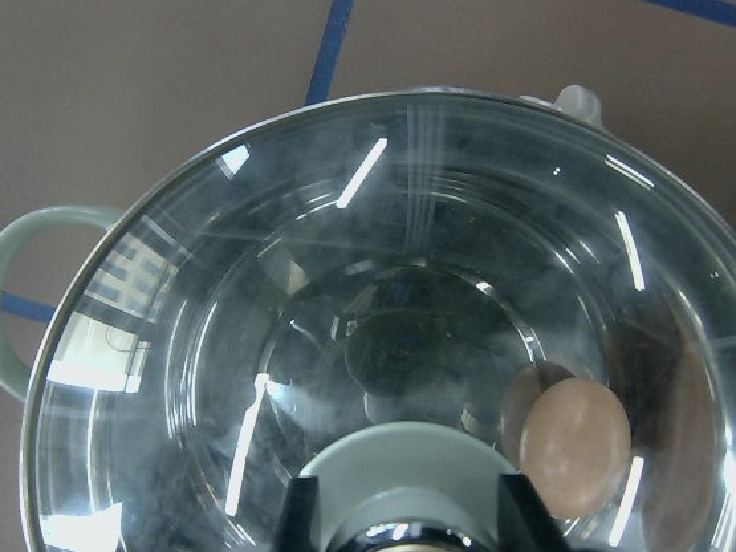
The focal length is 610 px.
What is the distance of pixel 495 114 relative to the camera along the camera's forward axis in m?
0.178

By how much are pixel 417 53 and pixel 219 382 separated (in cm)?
18.4

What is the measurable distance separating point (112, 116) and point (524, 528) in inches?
11.06

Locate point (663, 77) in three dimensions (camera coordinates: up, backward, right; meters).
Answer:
(0.097, -0.299, 0.144)

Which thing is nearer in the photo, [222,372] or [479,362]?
[222,372]

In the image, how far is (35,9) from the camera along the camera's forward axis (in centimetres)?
30.9

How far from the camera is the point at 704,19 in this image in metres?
0.296

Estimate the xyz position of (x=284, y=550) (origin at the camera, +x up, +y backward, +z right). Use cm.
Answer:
(-5.3, -11.9, -1.6)

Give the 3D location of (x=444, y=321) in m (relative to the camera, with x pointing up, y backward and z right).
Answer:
(-0.020, -0.269, 0.034)

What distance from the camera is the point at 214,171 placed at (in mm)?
188

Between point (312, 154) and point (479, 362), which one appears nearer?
point (312, 154)

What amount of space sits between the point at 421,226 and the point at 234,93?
5.23 inches

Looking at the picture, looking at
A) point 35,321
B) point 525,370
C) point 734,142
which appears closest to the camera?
point 525,370

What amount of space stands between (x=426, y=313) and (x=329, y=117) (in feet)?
0.364

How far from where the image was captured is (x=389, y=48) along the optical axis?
0.303 meters

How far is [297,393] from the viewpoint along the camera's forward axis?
0.257 m

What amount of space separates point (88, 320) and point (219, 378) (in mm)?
62

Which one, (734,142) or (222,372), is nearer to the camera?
(222,372)

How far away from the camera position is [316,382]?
0.853 feet

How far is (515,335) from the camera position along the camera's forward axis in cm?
26.1

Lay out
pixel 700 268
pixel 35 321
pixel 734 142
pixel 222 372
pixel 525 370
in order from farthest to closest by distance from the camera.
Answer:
1. pixel 35 321
2. pixel 734 142
3. pixel 525 370
4. pixel 222 372
5. pixel 700 268

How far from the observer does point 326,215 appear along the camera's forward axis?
0.228m

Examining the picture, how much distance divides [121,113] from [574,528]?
28.6 centimetres
